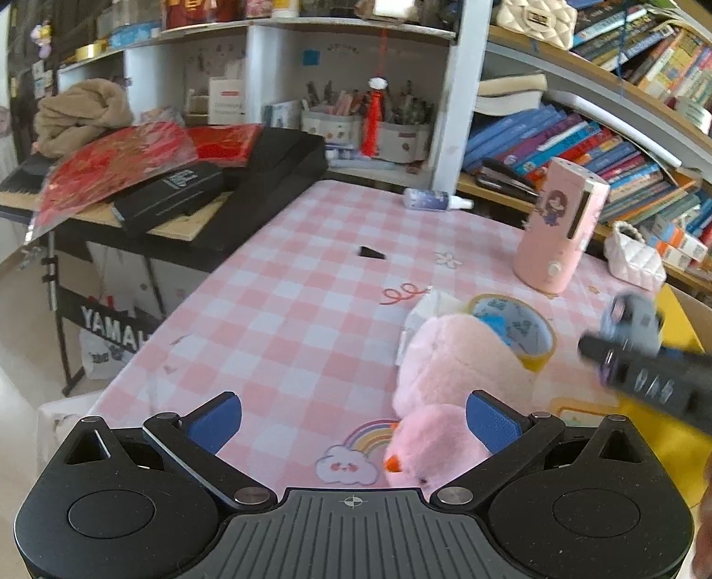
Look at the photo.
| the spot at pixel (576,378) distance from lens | 11.6 inches |
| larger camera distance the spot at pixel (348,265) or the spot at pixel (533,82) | the spot at pixel (533,82) |
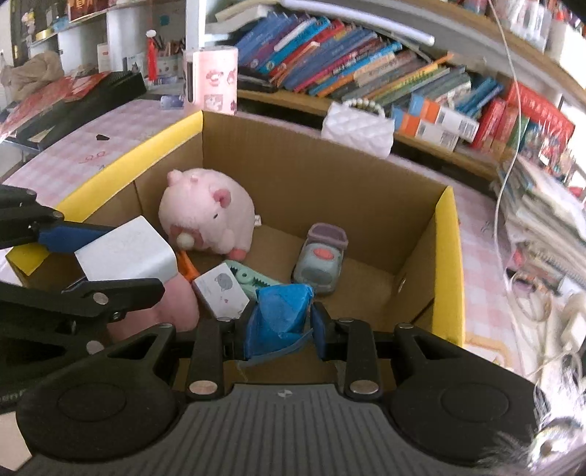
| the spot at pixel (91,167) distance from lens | 14.3 inches |
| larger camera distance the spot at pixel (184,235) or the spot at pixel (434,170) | the spot at pixel (434,170) |
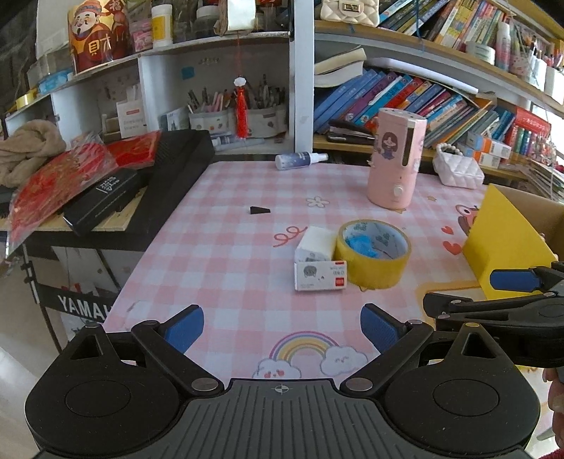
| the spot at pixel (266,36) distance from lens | 18.3 inches |
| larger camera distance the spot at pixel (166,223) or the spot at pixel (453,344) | the spot at pixel (166,223) |
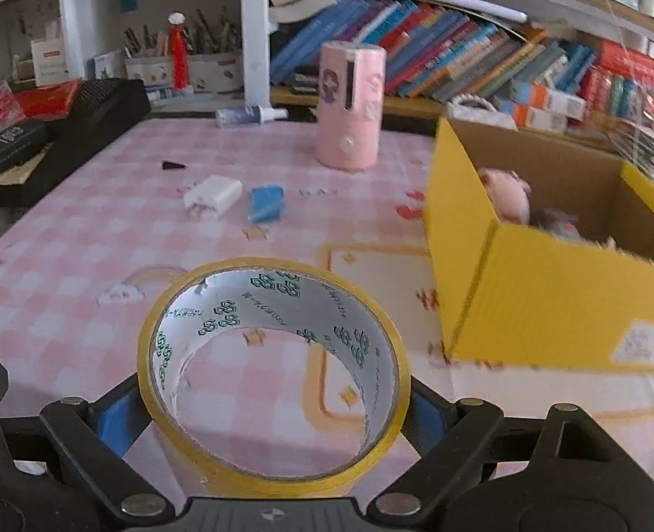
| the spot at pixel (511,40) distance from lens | 27.2 inches |
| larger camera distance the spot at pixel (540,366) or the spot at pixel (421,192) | the spot at pixel (421,192) |
